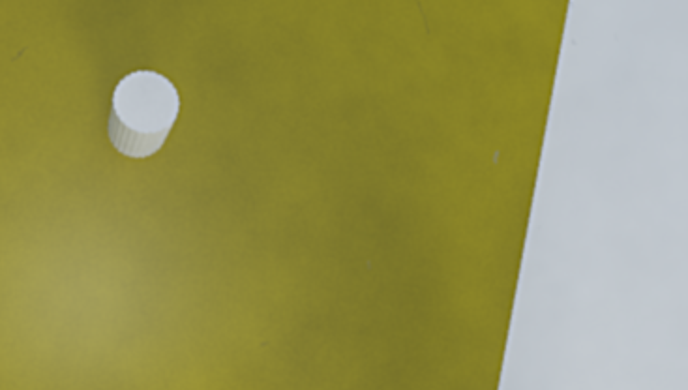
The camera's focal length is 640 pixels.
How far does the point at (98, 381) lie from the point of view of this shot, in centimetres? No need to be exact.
Looks like 16 cm.

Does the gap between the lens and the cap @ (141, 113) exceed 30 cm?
Nope.

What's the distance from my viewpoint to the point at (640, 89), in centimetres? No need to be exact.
The point at (640, 89) sits about 26 cm away.

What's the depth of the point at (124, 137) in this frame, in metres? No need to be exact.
Estimated at 0.16 m.

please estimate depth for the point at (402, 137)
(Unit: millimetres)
It's 210 mm away.

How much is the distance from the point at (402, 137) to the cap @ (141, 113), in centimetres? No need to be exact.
roughly 9 cm

